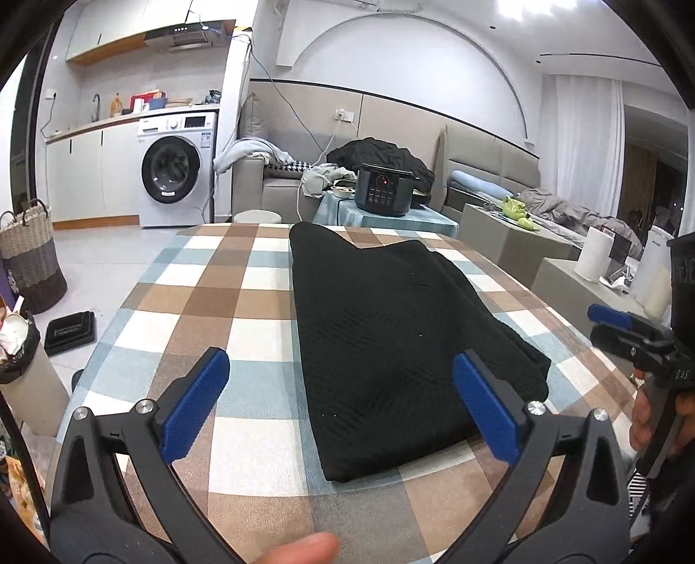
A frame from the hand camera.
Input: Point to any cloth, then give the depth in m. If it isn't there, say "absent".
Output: (x=391, y=329), 0.3 metres
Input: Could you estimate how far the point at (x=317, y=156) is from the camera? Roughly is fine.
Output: Approximately 2.5 metres
